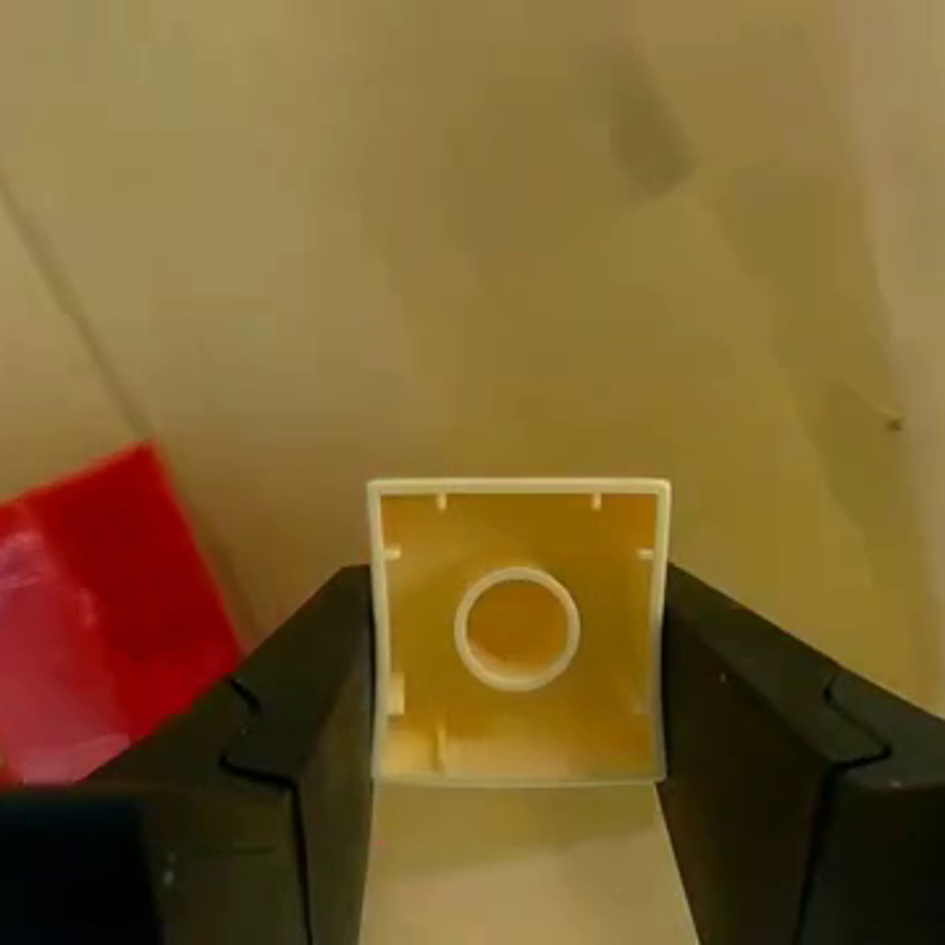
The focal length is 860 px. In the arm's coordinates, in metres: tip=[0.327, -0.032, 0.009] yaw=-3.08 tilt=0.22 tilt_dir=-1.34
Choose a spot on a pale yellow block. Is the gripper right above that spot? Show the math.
Pale yellow block: pixel (521, 631)
Where the gripper would land: (523, 617)
Error right in the picture ≈ -0.001 m
Error up in the picture ≈ 0.002 m
Picture right, in the arm's axes = (cos(yaw), sin(yaw)) = (cos(-3.08), sin(-3.08)) = (-0.998, -0.062)
Picture up, in the arm's axes = (-sin(yaw), cos(yaw)) = (0.062, -0.998)
Move = error right · picture right + error up · picture up = -0.001 · (-0.998, -0.062) + 0.002 · (0.062, -0.998) = (0.001, -0.002) m
Goal = tip + move = (0.327, -0.032) + (0.001, -0.002) = (0.328, -0.034) m
Length of the move = √(0.001² + (-0.002)²) = 0.002 m
Lined up (within 0.02 m)? 0.002 < 0.02, so yes
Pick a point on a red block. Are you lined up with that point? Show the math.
Red block: pixel (38, 623)
Where the gripper would land: (523, 617)
Error right in the picture ≈ -0.061 m
Error up in the picture ≈ 0.000 m
Picture right, in the arm's axes = (cos(yaw), sin(yaw)) = (cos(-3.08), sin(-3.08)) = (-0.998, -0.062)
Picture up, in the arm's axes = (-sin(yaw), cos(yaw)) = (0.062, -0.998)
Move = error right · picture right + error up · picture up = -0.061 · (-0.998, -0.062) + 0.000 · (0.062, -0.998) = (0.061, 0.004) m
Goal = tip + move = (0.327, -0.032) + (0.061, 0.004) = (0.388, -0.028) m
Length of the move = √(0.061² + 0.004²) = 0.061 m
Lined up (within 0.02 m)? 0.061 ≥ 0.02, so no
